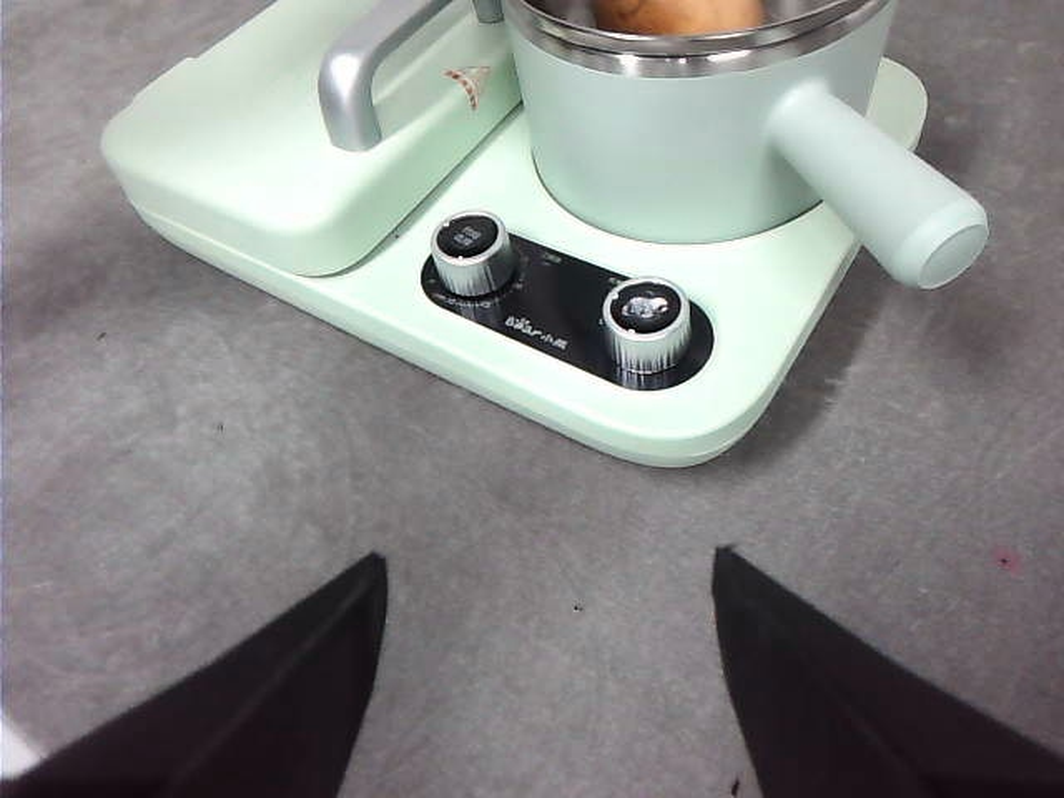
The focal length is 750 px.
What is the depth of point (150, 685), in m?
0.298
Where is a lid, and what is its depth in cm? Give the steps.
Position in the image: (800, 25)
Edges: (529, 39), (837, 39)
Apparent span = 837 − 529 = 308 px
True span ≈ 10.9 cm
Depth = focal length × true span ÷ apparent span = 750 × 10.9 ÷ 308 = 26.5 cm
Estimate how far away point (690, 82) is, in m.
0.259
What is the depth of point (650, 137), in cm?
28.0
